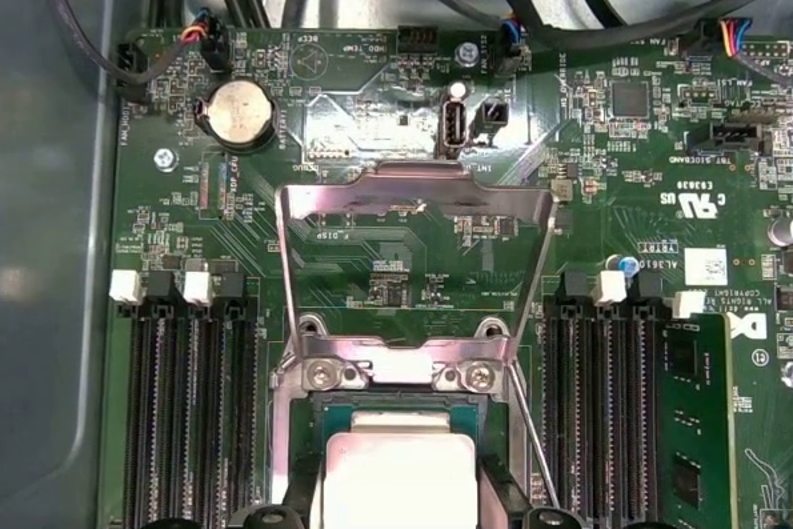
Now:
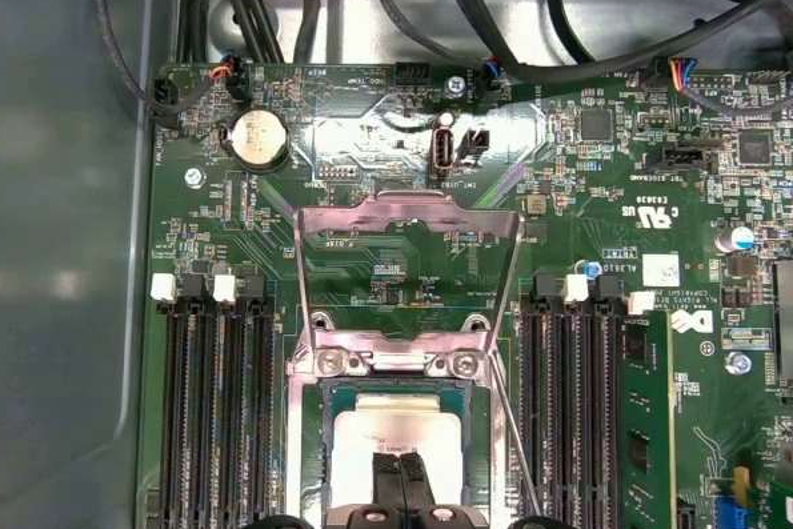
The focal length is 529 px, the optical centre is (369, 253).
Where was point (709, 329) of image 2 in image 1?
[762, 335]
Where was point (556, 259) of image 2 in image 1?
[584, 253]
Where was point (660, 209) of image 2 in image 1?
[704, 196]
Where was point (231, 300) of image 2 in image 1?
[204, 301]
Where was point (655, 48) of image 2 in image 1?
[698, 9]
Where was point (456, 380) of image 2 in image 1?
[469, 395]
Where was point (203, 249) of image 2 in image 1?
[175, 242]
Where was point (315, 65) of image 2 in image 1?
[305, 30]
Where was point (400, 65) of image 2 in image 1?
[403, 30]
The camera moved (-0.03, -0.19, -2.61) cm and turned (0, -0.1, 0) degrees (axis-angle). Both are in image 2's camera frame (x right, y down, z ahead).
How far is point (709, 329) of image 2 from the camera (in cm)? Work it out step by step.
In image 1: (762, 335)
Lens distortion: small
Corrected for the turn = (762, 335) rotated by (0, 0.1, 0) degrees = (763, 335)
Shift in x = 763 - 709 = 54 px
Pixels from centre = 763 - 369 = 394 px
Depth = (focal length × move right - pixels from centre × move ahead) / shift = (529 × (-0.03) - 394 × (-2.61)) / 54 = (-15.87 - (-1028.34)) / 54 = 1012.47 / 54 = 18.7 cm
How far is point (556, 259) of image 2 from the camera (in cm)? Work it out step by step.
In image 1: (584, 253)
Lens distortion: small
Corrected for the turn = (584, 253) rotated by (0, 0.1, 0) degrees = (585, 253)
Shift in x = 585 - 556 = 29 px
Pixels from centre = 585 - 369 = 216 px
Depth = (focal length × move right - pixels from centre × move ahead) / shift = (529 × (-0.03) - 216 × (-2.61)) / 29 = (-15.87 - (-563.76)) / 29 = 547.89 / 29 = 18.9 cm
